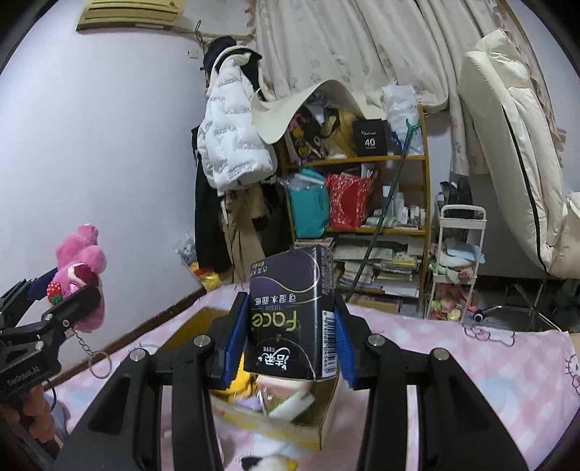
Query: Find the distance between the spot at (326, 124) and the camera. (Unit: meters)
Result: 0.899
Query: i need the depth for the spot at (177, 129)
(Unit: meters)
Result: 1.137
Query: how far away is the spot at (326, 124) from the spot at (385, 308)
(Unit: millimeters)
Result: 925
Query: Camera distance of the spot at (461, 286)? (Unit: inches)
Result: 36.7
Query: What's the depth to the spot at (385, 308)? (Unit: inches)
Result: 39.7
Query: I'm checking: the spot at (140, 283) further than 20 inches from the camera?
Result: Yes
